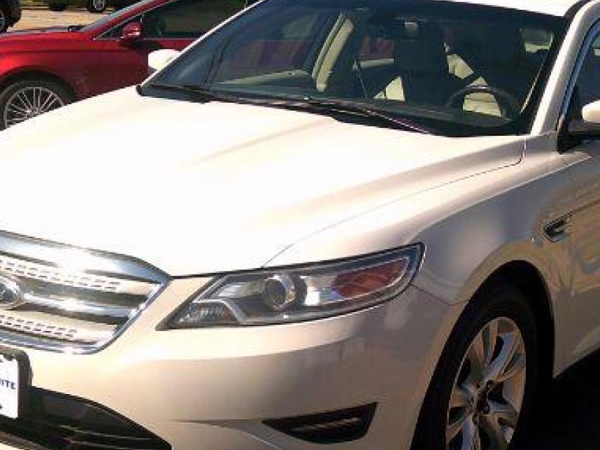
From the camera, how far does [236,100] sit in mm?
4474

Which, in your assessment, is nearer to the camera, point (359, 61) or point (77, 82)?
point (359, 61)

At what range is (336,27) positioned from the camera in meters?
4.83

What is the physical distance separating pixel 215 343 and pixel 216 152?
93cm

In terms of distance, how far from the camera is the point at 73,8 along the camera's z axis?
39223 mm

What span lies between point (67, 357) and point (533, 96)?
6.64 ft

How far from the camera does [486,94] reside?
420 centimetres

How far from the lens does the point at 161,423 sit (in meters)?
2.98

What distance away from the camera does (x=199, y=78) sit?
16.0 ft

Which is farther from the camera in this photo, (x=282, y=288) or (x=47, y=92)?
(x=47, y=92)

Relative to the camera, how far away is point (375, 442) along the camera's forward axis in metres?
3.16

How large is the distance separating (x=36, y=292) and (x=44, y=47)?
24.0 feet

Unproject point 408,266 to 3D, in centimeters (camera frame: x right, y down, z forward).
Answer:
(31, 12, 317)

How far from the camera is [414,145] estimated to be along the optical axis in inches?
150

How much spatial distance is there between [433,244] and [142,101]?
5.82 feet

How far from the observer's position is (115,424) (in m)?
3.02

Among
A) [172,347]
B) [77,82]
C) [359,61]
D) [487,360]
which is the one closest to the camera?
[172,347]

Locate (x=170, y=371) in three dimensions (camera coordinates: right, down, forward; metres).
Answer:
(-0.34, 0.38, 2.94)

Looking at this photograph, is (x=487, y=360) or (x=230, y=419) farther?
(x=487, y=360)

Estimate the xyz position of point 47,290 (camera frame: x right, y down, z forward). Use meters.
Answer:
(-0.69, 0.18, 3.11)

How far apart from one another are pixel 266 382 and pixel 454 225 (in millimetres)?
797

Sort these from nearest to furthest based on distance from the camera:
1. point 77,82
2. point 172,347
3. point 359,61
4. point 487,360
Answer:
point 172,347 < point 487,360 < point 359,61 < point 77,82

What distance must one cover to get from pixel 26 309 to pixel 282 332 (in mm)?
724
